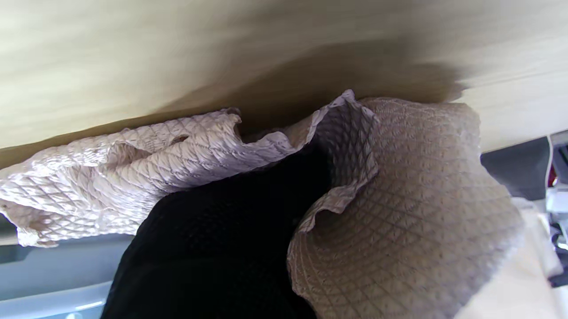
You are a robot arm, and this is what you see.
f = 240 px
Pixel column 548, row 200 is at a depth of 18 in.
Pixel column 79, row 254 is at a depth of 6 in.
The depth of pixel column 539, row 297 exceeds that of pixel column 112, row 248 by 10 in.
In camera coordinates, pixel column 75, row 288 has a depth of 6 in.
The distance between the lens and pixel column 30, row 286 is 6 in.
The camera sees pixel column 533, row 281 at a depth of 17 in.
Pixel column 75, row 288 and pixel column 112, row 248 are 1 in apart.
